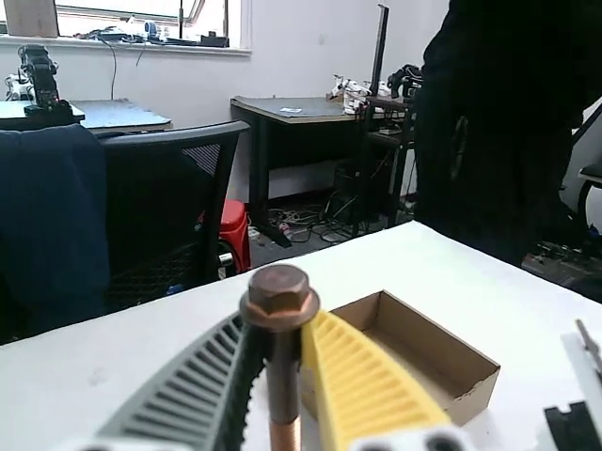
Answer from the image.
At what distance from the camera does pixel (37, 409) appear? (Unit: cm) I'd say 47 cm.
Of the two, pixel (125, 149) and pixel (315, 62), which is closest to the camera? I'd say pixel (125, 149).
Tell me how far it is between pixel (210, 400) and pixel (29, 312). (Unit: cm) Somewhere around 76 cm.
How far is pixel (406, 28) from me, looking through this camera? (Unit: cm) Roughly 308 cm.
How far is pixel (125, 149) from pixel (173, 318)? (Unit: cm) Roughly 31 cm.
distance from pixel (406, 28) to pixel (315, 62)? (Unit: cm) About 80 cm.
